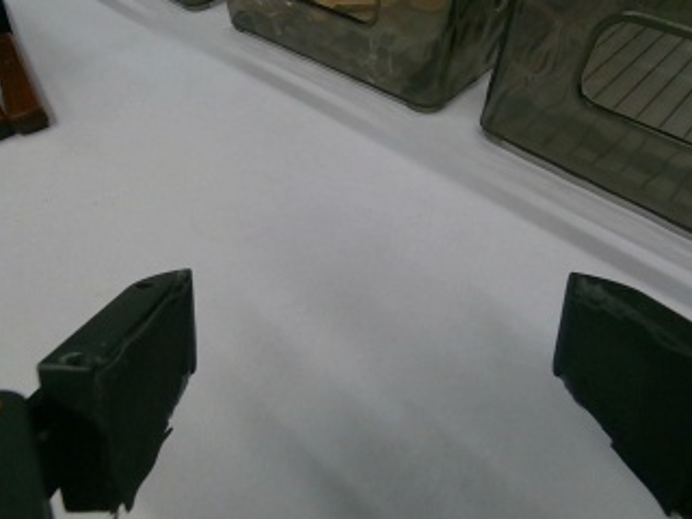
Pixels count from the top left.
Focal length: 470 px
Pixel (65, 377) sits 2 in from the camera.
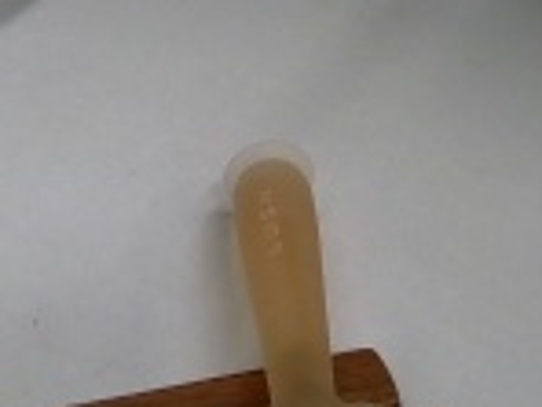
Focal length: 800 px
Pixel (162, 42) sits 9 in from the camera.
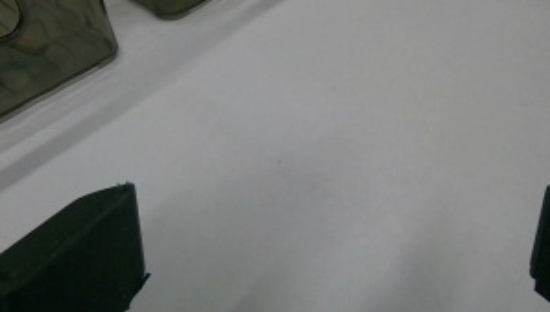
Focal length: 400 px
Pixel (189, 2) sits 9 in from the camera.
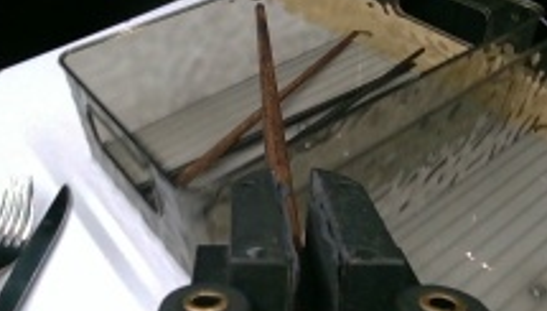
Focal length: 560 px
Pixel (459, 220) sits 13 in from the camera.
